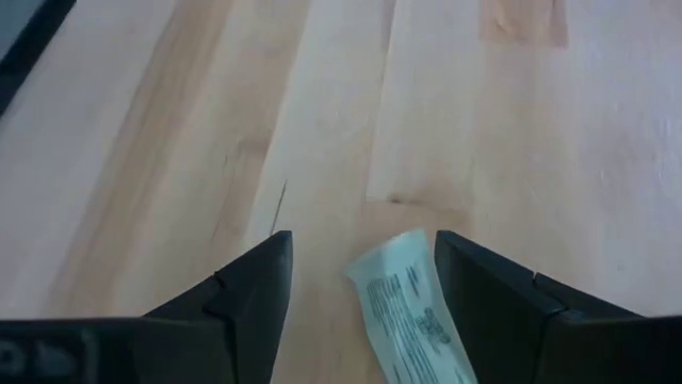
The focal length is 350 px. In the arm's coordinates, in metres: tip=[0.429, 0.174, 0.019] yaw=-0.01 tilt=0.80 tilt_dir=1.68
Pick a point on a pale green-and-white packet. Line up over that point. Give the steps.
Pale green-and-white packet: at (416, 341)
Spot straight below the gripper: (375, 264)
Offset right in the image ~ 0.012 m
Offset up in the image ~ -0.026 m
Image right, in the arm's axes = (cos(yaw), sin(yaw)) = (cos(-0.01), sin(-0.01)) = (1.000, -0.010)
Image up, in the arm's axes = (-sin(yaw), cos(yaw)) = (0.010, 1.000)
Move = offset right * image right + offset up * image up = 0.012 * (1.000, -0.010) + (-0.026) * (0.010, 1.000) = (0.012, -0.026) m
Goal = tip + move = (0.429, 0.174) + (0.012, -0.026) = (0.441, 0.148) m
Distance to move = sqrt(0.012**2 + (-0.026)**2) = 0.029 m
Lined up already (within 0.02 m)? 0.029 >= 0.02, so no
